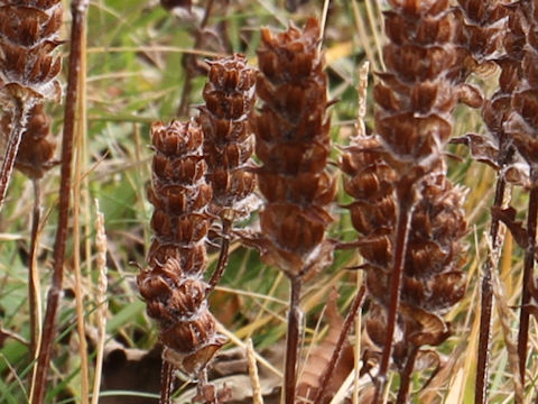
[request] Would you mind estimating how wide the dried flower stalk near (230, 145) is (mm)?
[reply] I'd estimate 9 millimetres.
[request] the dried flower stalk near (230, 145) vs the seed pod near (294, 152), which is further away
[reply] It would be the dried flower stalk.
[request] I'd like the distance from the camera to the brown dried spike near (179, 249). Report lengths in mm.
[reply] I'd say 295 millimetres.
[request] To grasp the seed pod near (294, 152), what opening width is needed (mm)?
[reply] 12 millimetres wide.
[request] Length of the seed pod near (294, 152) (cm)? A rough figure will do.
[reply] Around 4 centimetres long.
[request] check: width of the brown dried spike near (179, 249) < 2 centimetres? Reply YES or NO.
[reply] YES
